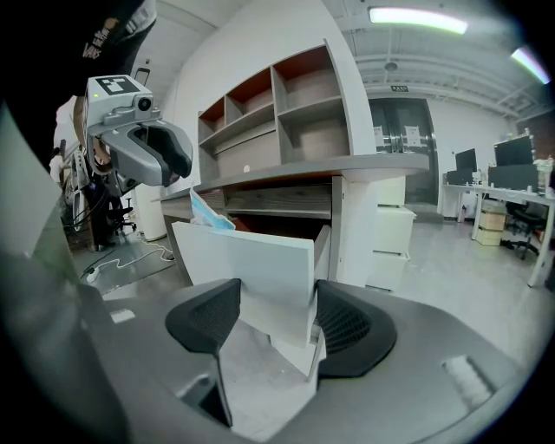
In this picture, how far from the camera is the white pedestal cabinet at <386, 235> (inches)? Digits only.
26.3

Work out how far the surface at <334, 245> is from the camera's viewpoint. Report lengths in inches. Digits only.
6.4

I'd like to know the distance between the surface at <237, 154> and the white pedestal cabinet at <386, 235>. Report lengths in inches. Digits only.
41.3

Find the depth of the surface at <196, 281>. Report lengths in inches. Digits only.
5.8

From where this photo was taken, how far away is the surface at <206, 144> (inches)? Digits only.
29.0

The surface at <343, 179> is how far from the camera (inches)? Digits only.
6.1

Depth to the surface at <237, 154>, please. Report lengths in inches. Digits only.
29.0

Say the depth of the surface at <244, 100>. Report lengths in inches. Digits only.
23.7

